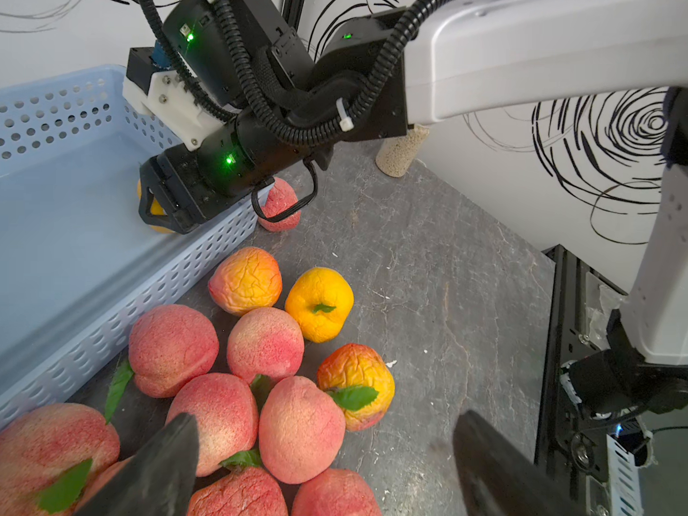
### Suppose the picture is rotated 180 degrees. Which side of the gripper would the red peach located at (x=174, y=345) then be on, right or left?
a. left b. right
b

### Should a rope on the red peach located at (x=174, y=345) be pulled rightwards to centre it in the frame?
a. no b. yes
b

